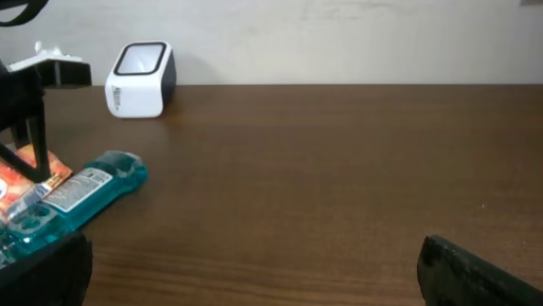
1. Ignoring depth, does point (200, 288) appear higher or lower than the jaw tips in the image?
lower
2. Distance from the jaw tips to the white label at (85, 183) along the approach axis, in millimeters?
216
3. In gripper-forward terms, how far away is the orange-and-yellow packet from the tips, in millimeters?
190
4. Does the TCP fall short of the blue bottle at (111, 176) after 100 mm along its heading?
yes
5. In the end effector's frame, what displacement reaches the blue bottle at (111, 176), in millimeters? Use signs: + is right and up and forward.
-148, -124, 229
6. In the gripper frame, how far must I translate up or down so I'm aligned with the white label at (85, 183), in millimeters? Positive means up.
-125
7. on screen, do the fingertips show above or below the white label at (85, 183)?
below
